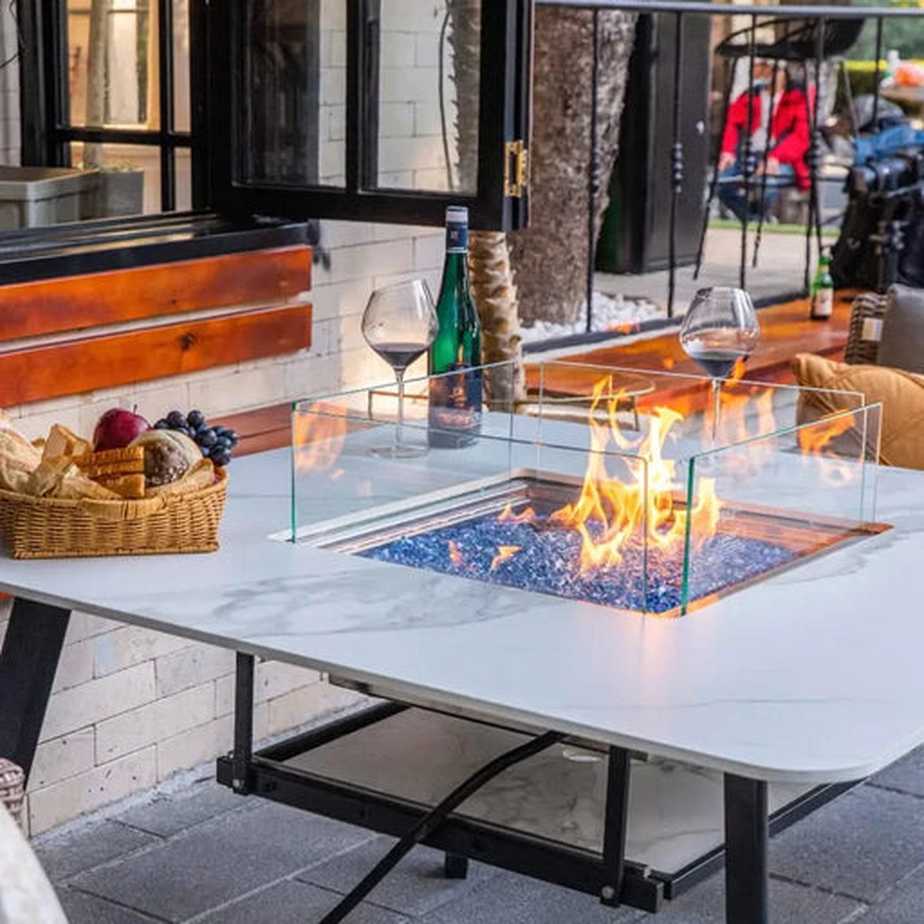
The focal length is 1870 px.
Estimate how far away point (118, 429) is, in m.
2.506
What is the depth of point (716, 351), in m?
2.854
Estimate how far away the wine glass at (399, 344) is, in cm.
285.5
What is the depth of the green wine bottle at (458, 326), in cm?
296.9
